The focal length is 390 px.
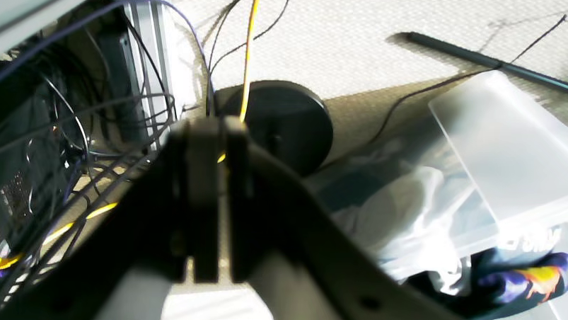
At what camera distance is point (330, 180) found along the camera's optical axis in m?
0.778

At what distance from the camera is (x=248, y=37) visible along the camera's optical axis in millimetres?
595

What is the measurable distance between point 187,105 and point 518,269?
0.612 m

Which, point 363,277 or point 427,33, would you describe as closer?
point 363,277

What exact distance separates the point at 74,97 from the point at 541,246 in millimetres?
813

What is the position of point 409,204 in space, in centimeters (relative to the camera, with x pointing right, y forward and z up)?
(18.4, 62.3, -6.7)

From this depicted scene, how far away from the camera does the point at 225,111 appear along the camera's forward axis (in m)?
0.712

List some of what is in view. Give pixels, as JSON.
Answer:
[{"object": "clear plastic bin", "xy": [528, 195]}]

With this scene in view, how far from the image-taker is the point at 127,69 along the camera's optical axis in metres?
0.587

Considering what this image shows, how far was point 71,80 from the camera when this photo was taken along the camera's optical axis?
2.048 feet

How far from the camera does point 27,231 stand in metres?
0.543

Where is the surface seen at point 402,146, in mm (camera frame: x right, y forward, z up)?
(203, 727, 22)

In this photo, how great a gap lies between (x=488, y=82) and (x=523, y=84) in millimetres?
79

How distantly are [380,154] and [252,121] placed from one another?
24.1 cm

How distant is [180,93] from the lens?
0.700 m

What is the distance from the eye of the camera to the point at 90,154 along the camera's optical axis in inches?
26.65

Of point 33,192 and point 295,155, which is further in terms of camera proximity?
point 295,155

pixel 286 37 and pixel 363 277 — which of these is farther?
pixel 286 37
